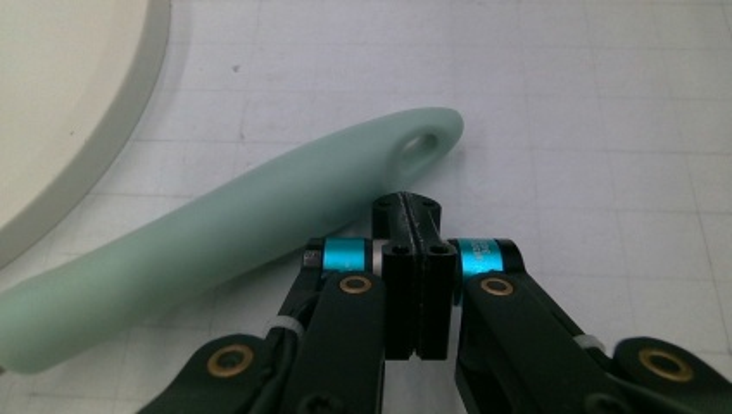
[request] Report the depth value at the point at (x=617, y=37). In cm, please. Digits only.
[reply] 13.2
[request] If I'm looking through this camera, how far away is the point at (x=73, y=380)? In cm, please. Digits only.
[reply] 10.6
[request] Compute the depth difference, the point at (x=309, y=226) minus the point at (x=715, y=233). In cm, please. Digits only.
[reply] -2.1
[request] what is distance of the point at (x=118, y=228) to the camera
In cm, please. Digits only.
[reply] 11.9
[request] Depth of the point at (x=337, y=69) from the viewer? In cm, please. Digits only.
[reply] 13.2
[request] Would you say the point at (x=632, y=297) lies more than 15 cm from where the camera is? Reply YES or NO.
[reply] NO
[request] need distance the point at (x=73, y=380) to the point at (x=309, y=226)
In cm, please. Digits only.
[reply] 8.5
